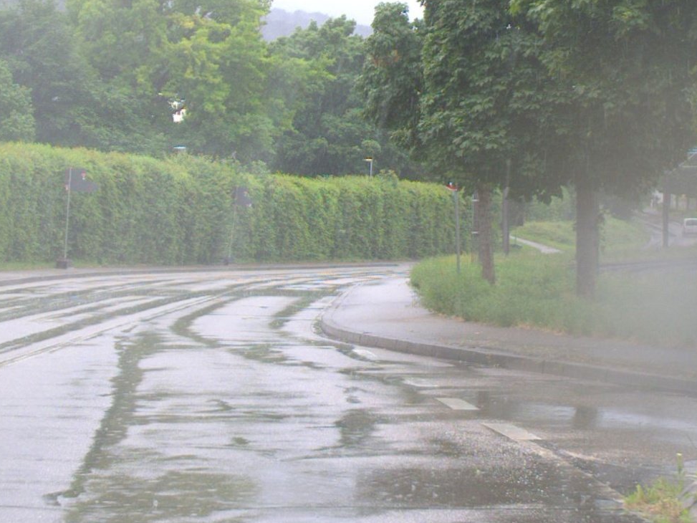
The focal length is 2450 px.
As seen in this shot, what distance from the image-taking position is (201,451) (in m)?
16.3

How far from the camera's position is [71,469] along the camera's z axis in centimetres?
1509

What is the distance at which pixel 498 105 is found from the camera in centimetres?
3701

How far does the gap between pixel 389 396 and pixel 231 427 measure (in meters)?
3.77

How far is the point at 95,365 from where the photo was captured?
25.8 m

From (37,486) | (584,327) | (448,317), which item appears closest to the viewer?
(37,486)

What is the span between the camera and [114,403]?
20427 millimetres

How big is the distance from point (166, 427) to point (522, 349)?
35.7ft

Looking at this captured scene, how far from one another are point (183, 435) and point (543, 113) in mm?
20505

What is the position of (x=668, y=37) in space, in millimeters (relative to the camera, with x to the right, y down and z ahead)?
(3627, -2522, 27867)

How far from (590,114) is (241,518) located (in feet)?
80.8

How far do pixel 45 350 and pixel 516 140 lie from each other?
10.7 meters

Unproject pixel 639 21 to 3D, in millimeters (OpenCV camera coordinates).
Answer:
(3098, -2544, 26169)

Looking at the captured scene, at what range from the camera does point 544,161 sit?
37.1 meters

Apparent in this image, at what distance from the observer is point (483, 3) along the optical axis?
37.4 metres

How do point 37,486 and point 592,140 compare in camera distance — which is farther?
point 592,140

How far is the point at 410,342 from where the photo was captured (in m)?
32.2

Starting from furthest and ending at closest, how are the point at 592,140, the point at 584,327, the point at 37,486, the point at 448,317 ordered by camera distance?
the point at 592,140 → the point at 448,317 → the point at 584,327 → the point at 37,486

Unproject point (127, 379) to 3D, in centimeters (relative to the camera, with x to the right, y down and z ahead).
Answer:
(-211, 112, 2351)

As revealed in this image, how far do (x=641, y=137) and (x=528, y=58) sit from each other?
2.07m

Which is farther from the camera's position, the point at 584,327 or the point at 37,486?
the point at 584,327

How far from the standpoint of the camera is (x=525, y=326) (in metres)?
33.6

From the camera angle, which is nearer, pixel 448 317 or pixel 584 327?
pixel 584 327
